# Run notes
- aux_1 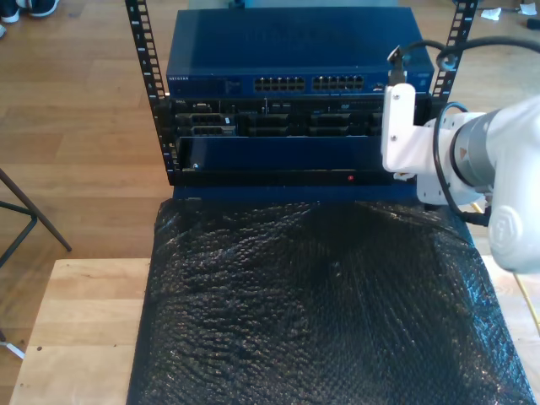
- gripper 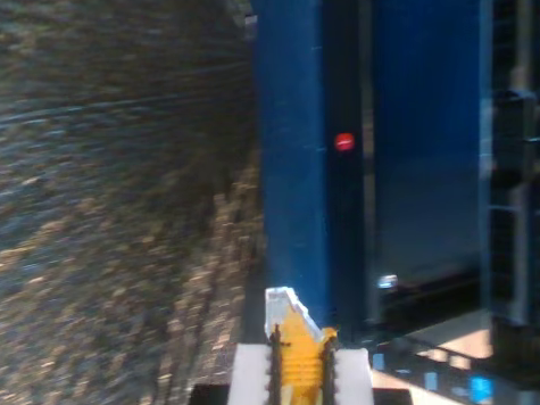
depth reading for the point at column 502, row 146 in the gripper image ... 34.1 cm.
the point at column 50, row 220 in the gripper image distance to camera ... 32.9 cm.
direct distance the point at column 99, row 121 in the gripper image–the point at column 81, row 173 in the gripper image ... 2.6 cm.
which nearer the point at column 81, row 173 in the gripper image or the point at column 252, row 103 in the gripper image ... The point at column 81, row 173 in the gripper image.
